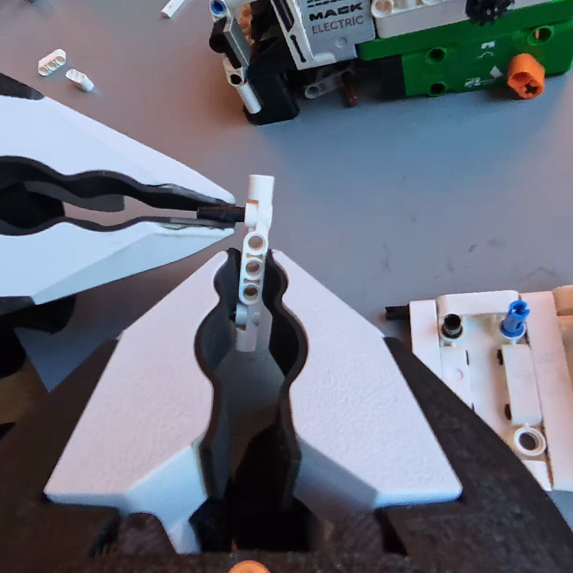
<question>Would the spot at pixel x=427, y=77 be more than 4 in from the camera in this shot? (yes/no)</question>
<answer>yes</answer>
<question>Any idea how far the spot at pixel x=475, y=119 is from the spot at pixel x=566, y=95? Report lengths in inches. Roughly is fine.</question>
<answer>~1 in</answer>
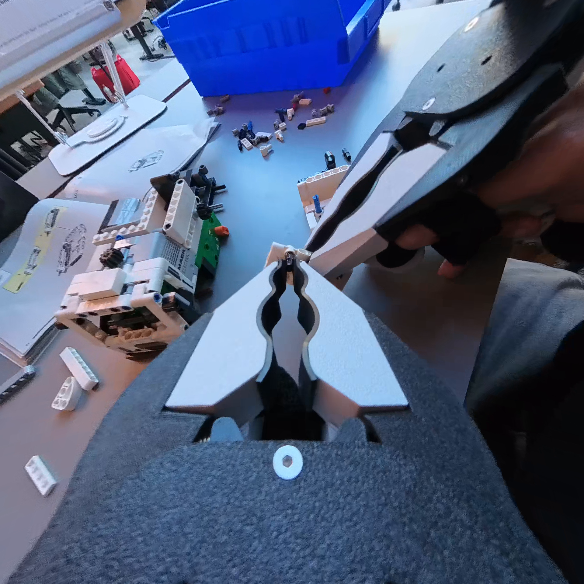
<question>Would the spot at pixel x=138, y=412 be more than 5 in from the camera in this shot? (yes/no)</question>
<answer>no</answer>
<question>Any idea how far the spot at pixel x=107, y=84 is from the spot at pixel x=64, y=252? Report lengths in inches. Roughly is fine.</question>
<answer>~163 in</answer>
